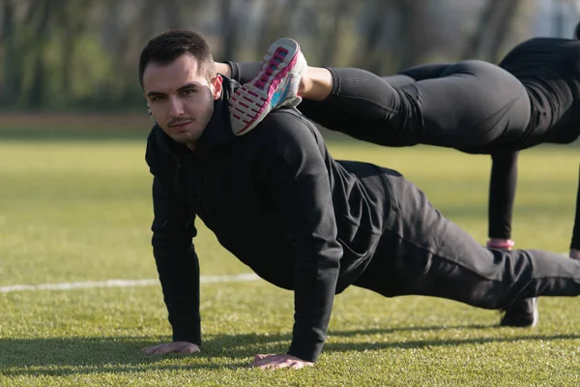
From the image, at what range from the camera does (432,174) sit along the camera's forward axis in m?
15.6

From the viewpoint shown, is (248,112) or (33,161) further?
(33,161)

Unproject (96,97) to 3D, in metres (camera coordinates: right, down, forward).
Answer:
(-8.06, -4.00, 39.25)

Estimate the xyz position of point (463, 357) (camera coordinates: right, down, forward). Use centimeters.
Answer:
(72, 68, 393)

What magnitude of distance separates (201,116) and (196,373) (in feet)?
3.10

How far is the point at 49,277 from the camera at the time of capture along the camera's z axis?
6.02 metres

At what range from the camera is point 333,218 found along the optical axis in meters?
3.45

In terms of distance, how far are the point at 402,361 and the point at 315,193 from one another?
0.89 meters

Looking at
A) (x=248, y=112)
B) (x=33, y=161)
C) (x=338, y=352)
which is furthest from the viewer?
(x=33, y=161)

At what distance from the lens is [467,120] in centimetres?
401

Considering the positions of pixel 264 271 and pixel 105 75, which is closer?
pixel 264 271

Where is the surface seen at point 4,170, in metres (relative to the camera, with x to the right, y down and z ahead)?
(-4.75, -0.38, 15.70)

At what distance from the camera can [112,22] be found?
48062 mm

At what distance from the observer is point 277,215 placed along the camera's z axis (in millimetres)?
3482

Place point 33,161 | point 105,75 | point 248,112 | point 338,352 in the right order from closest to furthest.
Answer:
point 248,112 → point 338,352 → point 33,161 → point 105,75

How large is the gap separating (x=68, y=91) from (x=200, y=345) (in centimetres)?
3664

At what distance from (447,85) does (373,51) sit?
3920 cm

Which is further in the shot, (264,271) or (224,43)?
(224,43)

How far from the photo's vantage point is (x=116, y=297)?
5.42 metres

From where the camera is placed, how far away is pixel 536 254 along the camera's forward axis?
4.22 metres

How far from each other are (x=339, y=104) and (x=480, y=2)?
54.8 meters

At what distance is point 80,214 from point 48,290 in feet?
14.6

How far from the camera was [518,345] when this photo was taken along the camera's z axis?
4.22 metres
